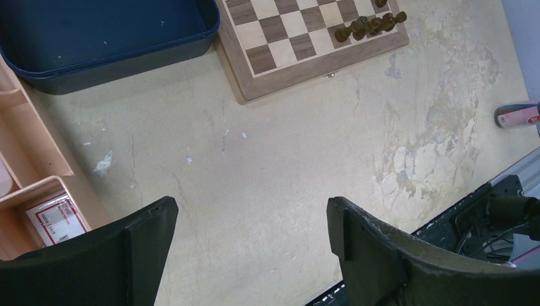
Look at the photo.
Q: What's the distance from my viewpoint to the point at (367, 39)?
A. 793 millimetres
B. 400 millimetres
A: B.
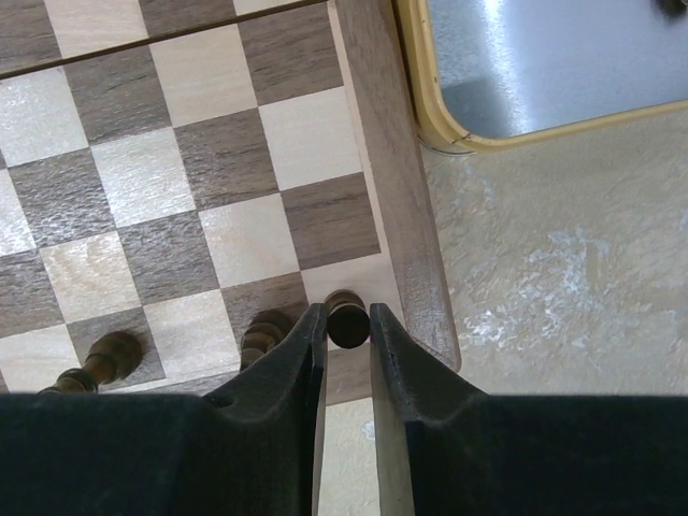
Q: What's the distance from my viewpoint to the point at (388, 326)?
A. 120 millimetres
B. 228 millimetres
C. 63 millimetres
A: A.
